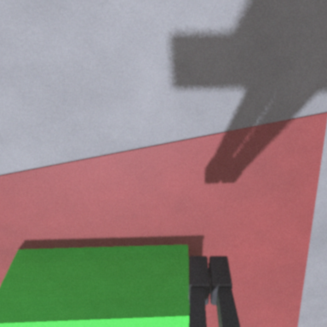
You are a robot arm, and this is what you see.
### What is the two-direction offset between the gripper axis and the block at (94, 288)? Report lengths in centimetres.
I'd say 6.2 cm to the left and 4.6 cm down.

### please estimate depth for the block at (94, 288)
Report lengths in centimetres.
The camera is 15.9 cm from the block at (94, 288).

